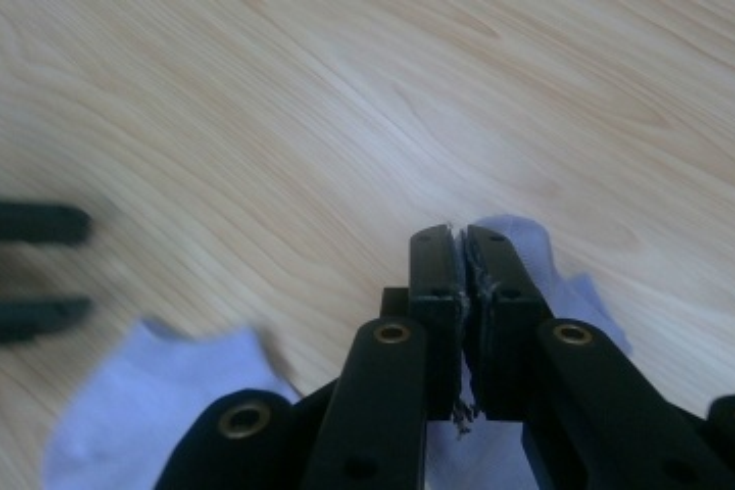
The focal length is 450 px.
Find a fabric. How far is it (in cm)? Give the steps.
Location: (168, 372)
Endpoints: (43, 465), (256, 337)
Apparent size = sqrt((256 - 43)^2 + (465 - 337)^2) = 249 px
Physical size ≈ 10.0 cm
Distance = focal length * physical size / apparent size = 450 * 10.0 / 249 = 18.1 cm
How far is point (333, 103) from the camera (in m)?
0.232
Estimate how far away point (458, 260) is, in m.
0.096
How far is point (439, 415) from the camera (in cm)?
8.1
